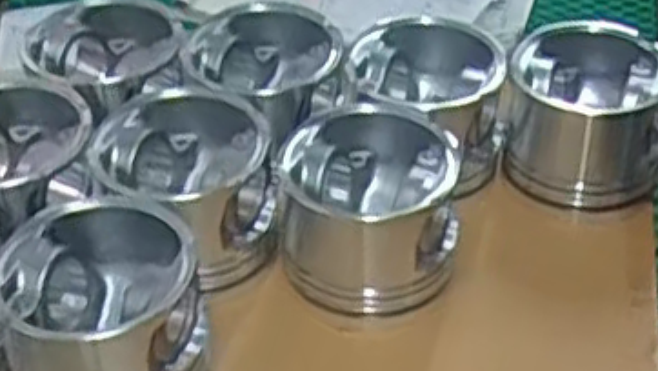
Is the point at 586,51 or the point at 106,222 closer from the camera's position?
the point at 106,222

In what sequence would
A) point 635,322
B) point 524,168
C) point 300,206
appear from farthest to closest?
point 524,168 → point 635,322 → point 300,206

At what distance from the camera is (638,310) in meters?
0.74

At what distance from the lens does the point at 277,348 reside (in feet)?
2.26

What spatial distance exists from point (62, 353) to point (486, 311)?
0.948ft

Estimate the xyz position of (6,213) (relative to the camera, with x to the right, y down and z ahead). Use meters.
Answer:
(-0.212, 0.019, 0.717)

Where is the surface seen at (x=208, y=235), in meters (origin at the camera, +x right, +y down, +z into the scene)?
(-0.078, 0.033, 0.701)

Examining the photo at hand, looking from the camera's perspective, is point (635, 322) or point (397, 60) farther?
point (397, 60)

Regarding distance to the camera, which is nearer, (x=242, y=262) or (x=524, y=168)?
(x=242, y=262)

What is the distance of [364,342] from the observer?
0.70 m

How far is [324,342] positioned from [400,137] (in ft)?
0.50

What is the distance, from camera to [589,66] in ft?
2.86

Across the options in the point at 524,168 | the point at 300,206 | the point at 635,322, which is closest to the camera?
the point at 300,206

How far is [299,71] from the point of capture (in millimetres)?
801

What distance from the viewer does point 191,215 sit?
69.3cm

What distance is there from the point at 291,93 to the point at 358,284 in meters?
0.16

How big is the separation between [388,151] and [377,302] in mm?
111

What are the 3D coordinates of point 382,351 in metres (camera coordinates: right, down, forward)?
(0.035, 0.109, 0.700)

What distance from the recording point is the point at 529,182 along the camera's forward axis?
0.81 meters

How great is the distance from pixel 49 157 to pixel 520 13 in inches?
22.27

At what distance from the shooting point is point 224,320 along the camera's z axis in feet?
2.34

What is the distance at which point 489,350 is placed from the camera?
2.316 ft

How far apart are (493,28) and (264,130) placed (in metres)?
0.42
